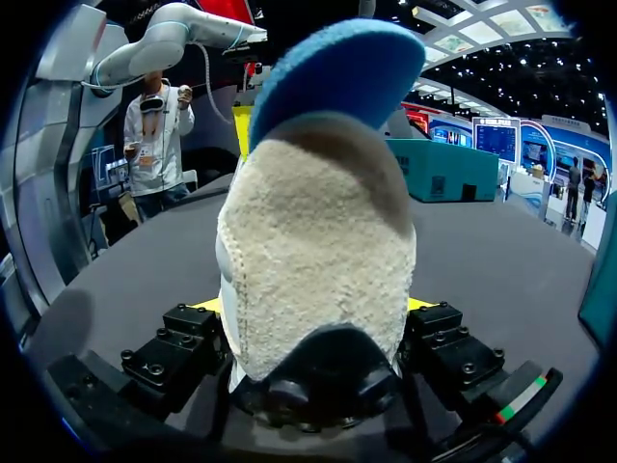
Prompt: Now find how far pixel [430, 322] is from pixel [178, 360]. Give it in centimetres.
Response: 9.1 cm

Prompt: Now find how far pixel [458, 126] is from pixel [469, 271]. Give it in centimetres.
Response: 714.6 cm

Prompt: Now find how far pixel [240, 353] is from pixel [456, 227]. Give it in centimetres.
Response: 34.8 cm

